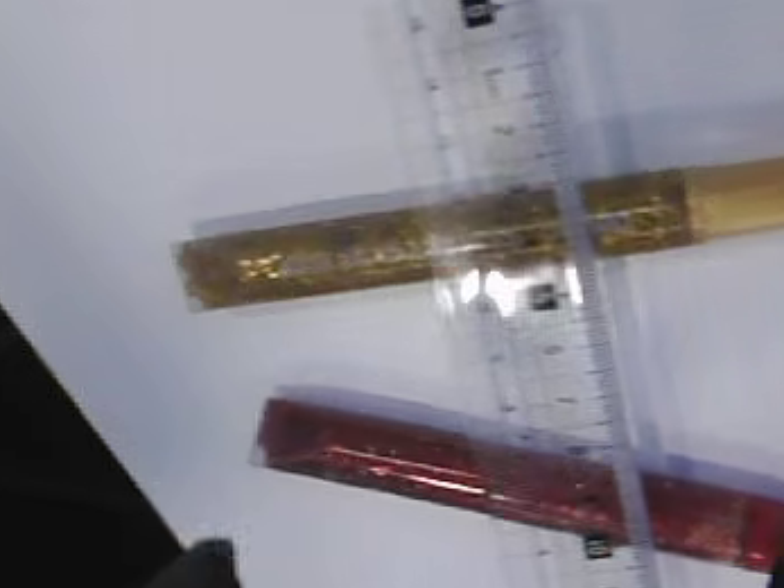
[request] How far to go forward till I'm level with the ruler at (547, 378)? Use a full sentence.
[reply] Projected onto the approach axis, the distance from the fingertips to the ruler at (547, 378) comes to 86 mm.
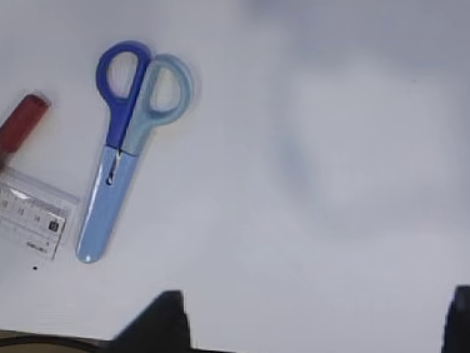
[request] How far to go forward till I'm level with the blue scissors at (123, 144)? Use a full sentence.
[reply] Projected onto the approach axis, the distance from the fingertips to the blue scissors at (123, 144) comes to 205 mm.
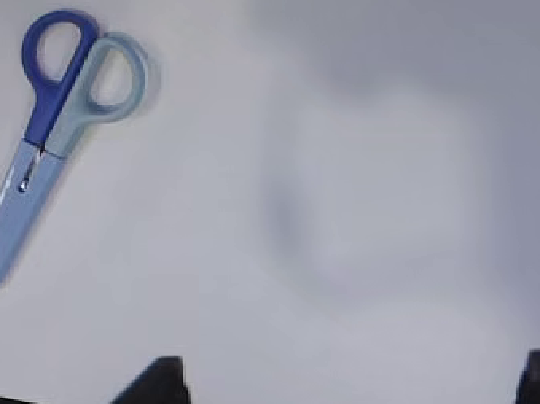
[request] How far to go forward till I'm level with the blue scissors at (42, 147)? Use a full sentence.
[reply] Projected onto the approach axis, the distance from the fingertips to the blue scissors at (42, 147) comes to 202 mm.
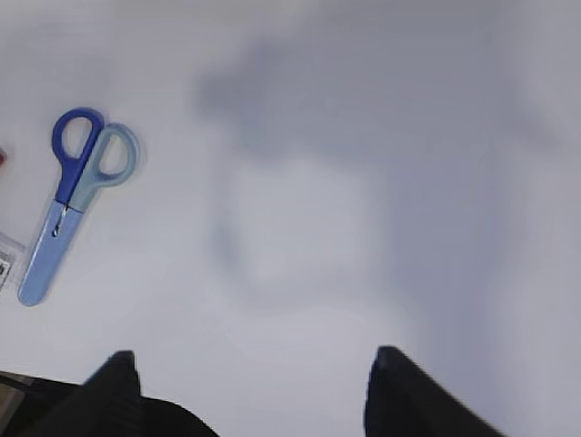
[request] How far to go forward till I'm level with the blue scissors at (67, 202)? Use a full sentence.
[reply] Projected onto the approach axis, the distance from the fingertips to the blue scissors at (67, 202) comes to 206 mm.
